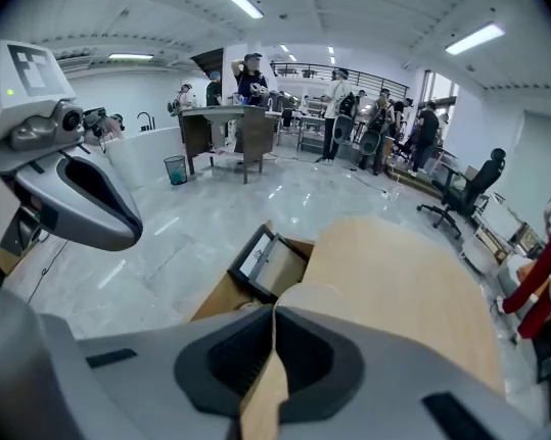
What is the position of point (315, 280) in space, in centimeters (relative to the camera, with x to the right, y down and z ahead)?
(6.2, 9.3, 22.4)

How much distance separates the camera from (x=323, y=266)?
0.247 metres

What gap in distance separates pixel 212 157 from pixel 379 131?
9.293 ft

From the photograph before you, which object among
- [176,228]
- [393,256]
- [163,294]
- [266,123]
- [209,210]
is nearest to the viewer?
[393,256]

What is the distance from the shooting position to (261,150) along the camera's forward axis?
172.2cm

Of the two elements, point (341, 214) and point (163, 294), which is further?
point (341, 214)

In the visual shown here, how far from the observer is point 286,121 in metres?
3.526

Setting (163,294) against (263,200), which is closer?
(163,294)

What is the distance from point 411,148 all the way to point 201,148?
520.5cm

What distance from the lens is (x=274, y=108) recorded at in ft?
10.716

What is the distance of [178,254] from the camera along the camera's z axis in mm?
782

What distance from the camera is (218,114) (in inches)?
51.95

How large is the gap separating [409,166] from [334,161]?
2157 millimetres

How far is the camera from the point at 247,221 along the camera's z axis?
108.9 cm

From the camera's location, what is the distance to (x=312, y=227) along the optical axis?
1097 millimetres

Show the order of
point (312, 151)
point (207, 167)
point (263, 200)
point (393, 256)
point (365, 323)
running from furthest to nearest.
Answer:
1. point (312, 151)
2. point (207, 167)
3. point (263, 200)
4. point (393, 256)
5. point (365, 323)

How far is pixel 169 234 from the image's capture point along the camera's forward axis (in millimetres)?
904

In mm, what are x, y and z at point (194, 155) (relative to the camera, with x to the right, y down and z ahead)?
(-960, -783, 1674)

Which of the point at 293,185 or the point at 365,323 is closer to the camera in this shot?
the point at 365,323

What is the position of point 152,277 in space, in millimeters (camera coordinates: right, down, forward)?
(-632, 283, 637)

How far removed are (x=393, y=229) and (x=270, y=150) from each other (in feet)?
6.226

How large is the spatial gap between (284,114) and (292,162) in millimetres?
1911

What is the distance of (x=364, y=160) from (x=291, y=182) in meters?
1.929
